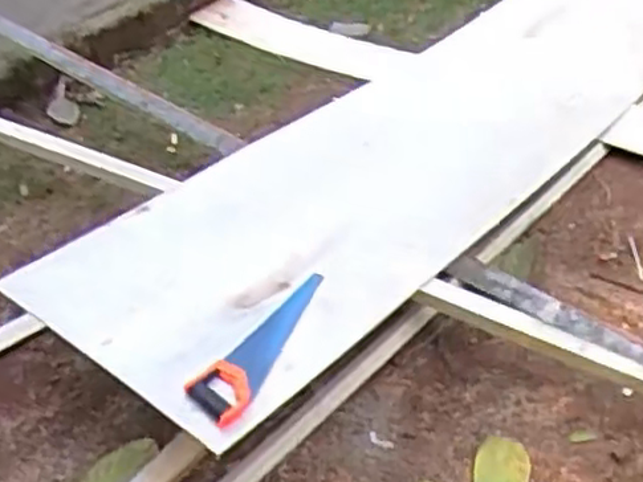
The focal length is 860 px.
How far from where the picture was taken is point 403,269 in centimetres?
200.4

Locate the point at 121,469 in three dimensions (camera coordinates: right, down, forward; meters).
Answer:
(-0.389, 0.444, 1.689)

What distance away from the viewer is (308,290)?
1751 mm

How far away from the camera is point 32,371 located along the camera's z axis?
6.265ft

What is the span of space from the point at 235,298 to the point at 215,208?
0.401m

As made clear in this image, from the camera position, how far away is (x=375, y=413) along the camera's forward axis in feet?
5.634

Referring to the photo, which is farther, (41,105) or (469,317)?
(41,105)

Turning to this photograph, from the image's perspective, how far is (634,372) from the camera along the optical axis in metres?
1.668

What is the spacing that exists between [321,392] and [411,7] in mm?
1629

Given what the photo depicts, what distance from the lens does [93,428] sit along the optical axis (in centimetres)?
177.0

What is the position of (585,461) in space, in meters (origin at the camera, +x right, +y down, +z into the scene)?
(0.497, 0.416, 1.614)

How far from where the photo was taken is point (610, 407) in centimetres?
167.0

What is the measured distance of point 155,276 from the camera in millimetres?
1840

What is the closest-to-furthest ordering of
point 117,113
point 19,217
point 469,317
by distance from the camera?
point 469,317
point 19,217
point 117,113

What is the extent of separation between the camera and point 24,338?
198.4 cm

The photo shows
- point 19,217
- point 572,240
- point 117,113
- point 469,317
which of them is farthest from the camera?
point 117,113

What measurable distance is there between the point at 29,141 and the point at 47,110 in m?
0.347

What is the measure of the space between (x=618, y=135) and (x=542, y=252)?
418 mm

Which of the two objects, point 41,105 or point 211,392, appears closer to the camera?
point 211,392

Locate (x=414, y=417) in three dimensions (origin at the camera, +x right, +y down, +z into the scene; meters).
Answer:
(0.184, 0.352, 1.710)

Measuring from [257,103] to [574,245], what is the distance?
3.477 ft

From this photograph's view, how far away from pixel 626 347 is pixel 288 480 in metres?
0.719

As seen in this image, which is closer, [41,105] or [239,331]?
[239,331]
